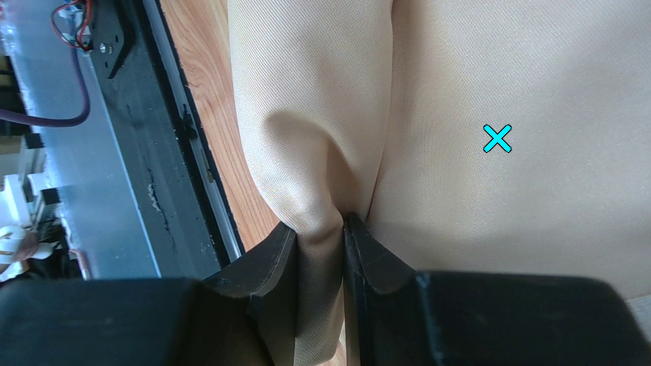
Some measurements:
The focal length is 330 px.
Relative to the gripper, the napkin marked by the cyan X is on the right.
